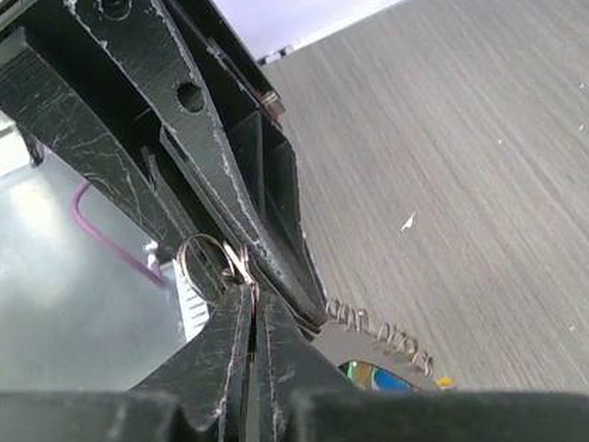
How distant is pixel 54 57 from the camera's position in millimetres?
155

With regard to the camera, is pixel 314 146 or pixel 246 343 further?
pixel 314 146

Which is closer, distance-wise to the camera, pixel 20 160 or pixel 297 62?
pixel 297 62

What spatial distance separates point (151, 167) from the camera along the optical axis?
17.0 centimetres

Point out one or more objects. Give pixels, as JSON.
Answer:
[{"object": "thin wire keyring", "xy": [208, 259]}, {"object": "spiral notebook", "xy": [382, 338]}]

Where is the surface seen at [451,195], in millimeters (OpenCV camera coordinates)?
(150, -24, 542)

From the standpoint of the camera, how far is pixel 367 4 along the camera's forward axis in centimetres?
75.5

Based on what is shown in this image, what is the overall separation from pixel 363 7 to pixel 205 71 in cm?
63.3

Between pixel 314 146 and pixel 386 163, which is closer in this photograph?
pixel 386 163

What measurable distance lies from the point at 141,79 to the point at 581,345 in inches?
15.87

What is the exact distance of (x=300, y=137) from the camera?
2.122ft

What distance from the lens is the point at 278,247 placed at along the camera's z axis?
17.3cm

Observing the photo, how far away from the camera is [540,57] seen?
60.9 cm

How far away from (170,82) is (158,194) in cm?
3.4

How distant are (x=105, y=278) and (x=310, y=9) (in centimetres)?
45.2

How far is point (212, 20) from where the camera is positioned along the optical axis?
0.624 feet

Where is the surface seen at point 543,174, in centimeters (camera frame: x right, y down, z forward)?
(23.0, -4.3, 52.6)

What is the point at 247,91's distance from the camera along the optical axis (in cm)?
19.6
